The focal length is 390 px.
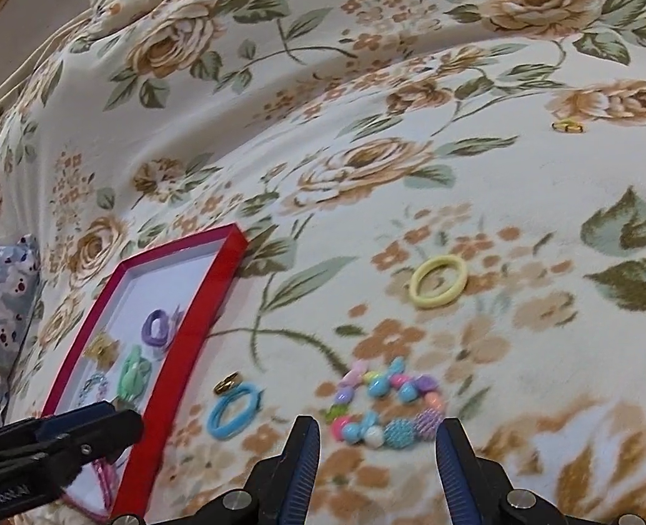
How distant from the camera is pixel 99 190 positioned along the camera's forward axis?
632mm

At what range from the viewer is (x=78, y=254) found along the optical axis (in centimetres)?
66.0

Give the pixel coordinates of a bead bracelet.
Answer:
(388, 409)

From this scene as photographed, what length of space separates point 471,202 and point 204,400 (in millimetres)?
239

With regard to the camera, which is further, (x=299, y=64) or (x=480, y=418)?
(x=299, y=64)

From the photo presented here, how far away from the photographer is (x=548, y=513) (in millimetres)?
57

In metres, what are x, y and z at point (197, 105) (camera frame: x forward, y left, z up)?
(0.580, 0.211, 0.265)

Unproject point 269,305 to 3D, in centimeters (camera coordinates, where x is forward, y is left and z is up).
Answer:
(30.0, 4.2, -3.3)

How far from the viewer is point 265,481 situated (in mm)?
83

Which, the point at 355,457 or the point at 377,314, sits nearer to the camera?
the point at 355,457

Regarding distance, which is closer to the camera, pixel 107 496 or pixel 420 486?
pixel 420 486

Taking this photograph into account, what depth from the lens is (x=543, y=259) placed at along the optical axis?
0.20 metres

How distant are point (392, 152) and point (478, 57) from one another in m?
0.24

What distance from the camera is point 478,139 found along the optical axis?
1.064 feet

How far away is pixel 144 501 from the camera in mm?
209

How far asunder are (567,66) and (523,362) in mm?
424

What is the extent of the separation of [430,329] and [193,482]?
0.566ft

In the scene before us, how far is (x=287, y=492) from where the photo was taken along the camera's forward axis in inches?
3.09
